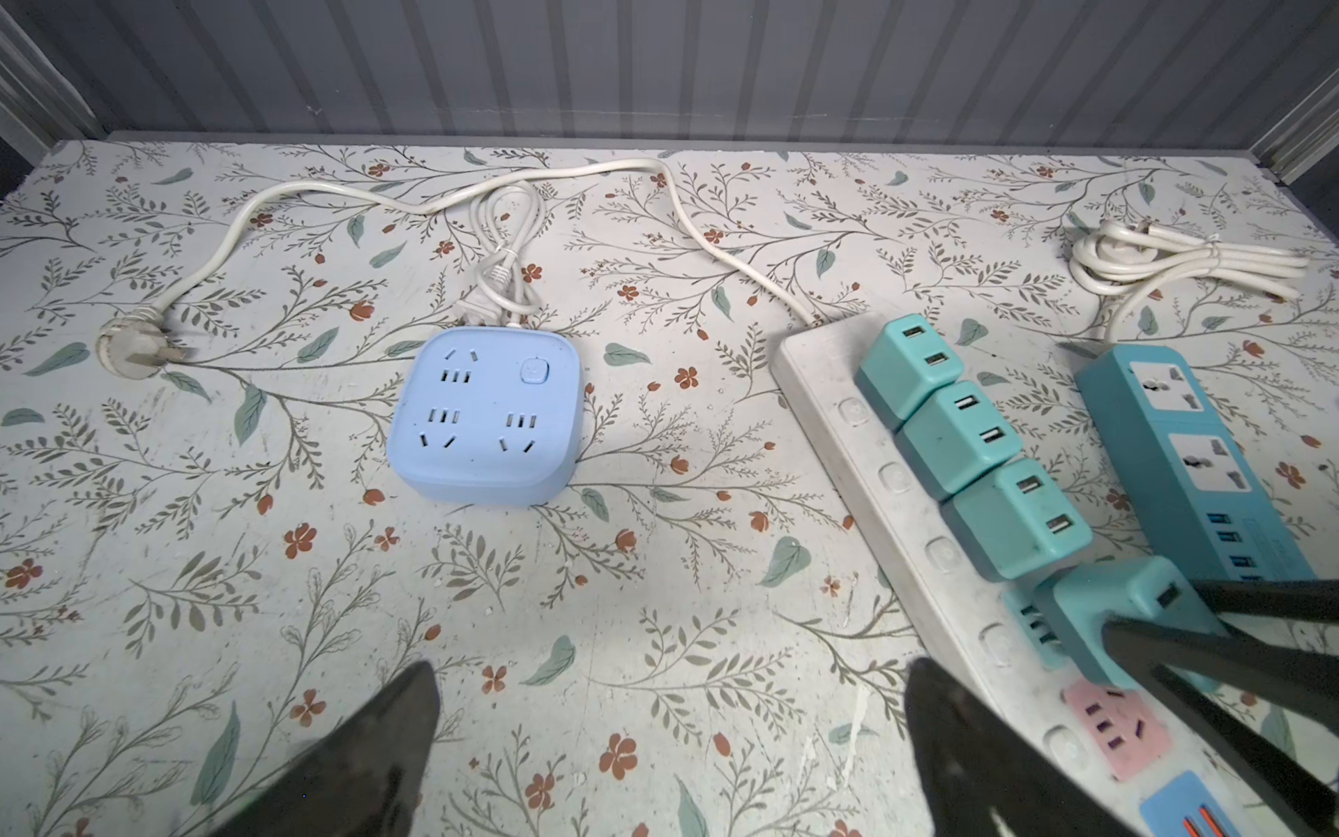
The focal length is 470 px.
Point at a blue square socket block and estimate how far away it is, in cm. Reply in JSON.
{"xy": [913, 364], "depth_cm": 23.6}
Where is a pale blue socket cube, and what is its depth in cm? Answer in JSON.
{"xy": [1015, 524], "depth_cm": 20.6}
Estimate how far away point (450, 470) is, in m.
0.24
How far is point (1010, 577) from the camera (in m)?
0.22
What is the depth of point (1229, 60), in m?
0.45
